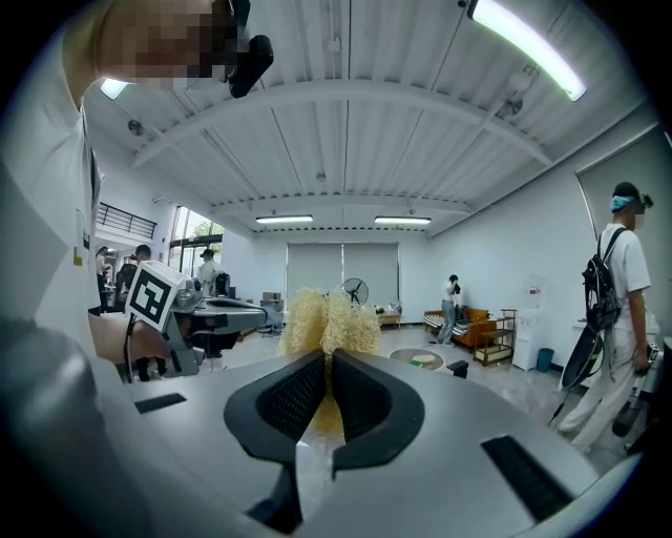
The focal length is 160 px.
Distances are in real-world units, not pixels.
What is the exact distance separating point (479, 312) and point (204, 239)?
26.156 ft

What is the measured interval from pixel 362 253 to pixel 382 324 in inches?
77.93

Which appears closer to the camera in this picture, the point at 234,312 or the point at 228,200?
the point at 234,312

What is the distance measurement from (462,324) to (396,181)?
9.053 feet

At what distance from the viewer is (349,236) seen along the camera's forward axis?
4410mm

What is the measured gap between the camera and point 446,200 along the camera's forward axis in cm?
254.7

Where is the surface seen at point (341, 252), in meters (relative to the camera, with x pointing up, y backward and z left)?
(0.498, -4.422, -0.206)

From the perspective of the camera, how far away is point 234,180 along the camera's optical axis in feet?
6.770

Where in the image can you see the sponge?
(328, 318)

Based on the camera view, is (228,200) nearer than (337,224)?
Yes

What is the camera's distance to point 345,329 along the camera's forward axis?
4.27 inches

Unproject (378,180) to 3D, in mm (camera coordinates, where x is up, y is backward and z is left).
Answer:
(1382, -2207, -675)

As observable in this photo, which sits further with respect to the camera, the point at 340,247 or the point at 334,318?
the point at 340,247

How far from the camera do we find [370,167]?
76.50 inches

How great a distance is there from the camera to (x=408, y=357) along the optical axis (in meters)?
1.527

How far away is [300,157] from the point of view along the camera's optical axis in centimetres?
175.7

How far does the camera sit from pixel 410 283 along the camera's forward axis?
4.223 metres

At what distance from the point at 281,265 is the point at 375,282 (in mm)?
2651
